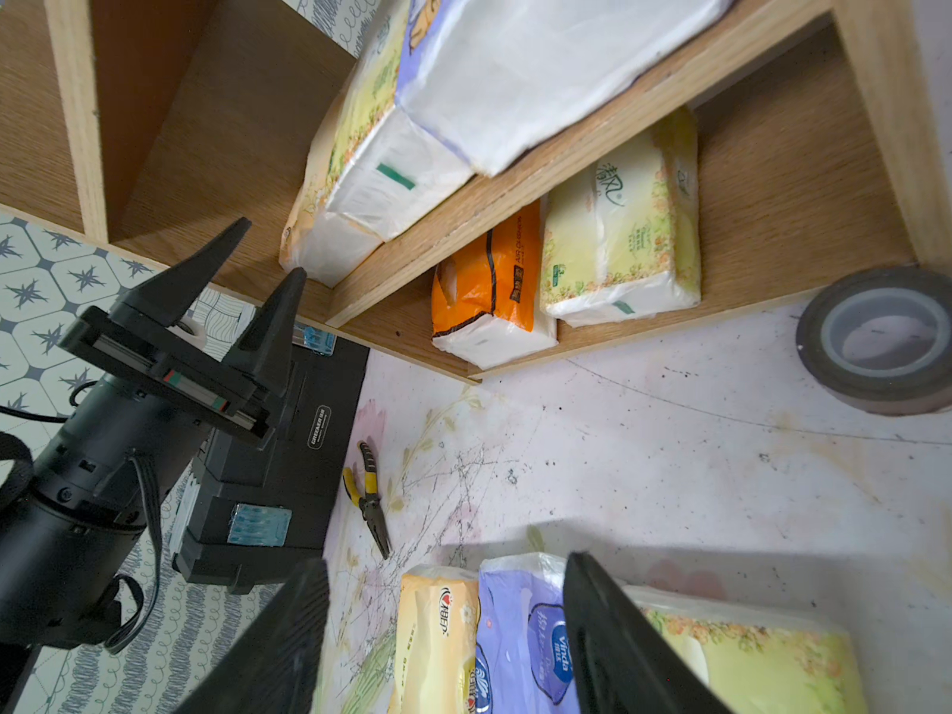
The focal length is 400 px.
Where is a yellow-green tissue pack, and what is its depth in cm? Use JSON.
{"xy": [620, 236], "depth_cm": 24.4}
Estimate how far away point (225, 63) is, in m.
0.312
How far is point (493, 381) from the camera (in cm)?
40.1
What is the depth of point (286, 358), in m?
0.235
